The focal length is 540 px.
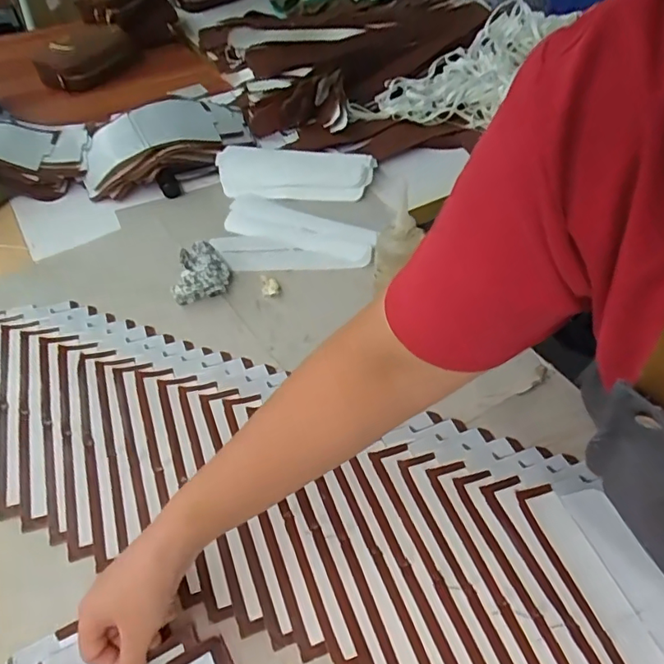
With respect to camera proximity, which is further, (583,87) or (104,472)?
(104,472)

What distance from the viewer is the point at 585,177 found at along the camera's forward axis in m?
0.205

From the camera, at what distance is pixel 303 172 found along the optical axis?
834 millimetres

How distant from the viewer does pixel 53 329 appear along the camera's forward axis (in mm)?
646

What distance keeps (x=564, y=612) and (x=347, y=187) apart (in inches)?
23.97

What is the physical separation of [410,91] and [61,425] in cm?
76.5

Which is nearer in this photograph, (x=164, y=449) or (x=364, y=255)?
(x=164, y=449)

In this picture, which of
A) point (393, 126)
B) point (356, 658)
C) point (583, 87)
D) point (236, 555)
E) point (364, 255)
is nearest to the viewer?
point (583, 87)

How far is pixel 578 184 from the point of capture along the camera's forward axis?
8.16 inches

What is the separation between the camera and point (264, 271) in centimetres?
69.8

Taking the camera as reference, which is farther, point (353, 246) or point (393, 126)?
point (393, 126)

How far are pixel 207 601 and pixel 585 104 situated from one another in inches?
16.91

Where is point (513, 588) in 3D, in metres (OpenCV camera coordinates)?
(0.144, 0.205, 0.427)

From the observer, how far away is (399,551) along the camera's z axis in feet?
1.477

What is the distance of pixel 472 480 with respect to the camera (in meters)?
0.492

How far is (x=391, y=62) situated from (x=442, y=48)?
0.115m

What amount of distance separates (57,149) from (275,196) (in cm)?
35.6

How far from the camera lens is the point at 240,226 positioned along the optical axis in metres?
0.775

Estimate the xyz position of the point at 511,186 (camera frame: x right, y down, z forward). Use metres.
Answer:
(0.079, -0.064, 0.237)

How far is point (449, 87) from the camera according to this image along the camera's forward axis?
0.924 m

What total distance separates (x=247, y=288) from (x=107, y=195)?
0.317 meters

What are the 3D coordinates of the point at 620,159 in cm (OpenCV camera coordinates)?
(10.5, -6.3, 19.5)

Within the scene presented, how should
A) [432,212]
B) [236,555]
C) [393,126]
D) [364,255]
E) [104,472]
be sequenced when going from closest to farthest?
[236,555], [104,472], [364,255], [432,212], [393,126]
